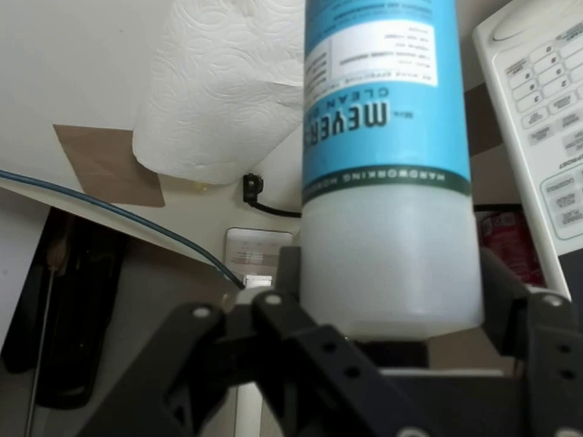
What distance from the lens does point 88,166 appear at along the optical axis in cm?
56.7

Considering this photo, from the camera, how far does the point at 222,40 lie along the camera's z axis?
42.0 centimetres

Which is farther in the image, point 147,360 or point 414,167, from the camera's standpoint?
point 414,167

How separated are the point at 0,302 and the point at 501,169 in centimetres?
111.5

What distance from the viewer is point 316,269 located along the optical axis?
0.449ft

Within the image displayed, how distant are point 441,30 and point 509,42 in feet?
0.737

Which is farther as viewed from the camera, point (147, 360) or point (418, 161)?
point (418, 161)

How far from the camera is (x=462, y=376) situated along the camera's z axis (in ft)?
0.306

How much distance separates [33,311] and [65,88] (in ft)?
3.420

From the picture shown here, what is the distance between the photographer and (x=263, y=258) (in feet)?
2.376

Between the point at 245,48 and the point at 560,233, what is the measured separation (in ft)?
1.034

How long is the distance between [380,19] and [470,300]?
9.4 centimetres

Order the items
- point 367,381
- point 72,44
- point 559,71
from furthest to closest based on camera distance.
1. point 72,44
2. point 559,71
3. point 367,381

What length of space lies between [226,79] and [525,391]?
42.5cm

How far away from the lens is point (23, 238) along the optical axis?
1.135 meters

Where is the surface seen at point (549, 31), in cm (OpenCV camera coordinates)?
(17.9, -13.0, 30.7)

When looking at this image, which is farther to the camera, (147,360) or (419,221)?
(419,221)

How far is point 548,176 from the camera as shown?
0.283m

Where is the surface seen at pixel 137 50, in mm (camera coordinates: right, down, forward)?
(-145, -158, 422)

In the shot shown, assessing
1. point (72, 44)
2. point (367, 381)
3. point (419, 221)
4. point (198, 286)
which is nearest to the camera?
point (367, 381)

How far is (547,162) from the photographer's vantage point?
287mm

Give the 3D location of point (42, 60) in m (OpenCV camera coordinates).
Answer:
(-0.236, -0.150, 0.427)

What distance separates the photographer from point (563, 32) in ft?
0.980
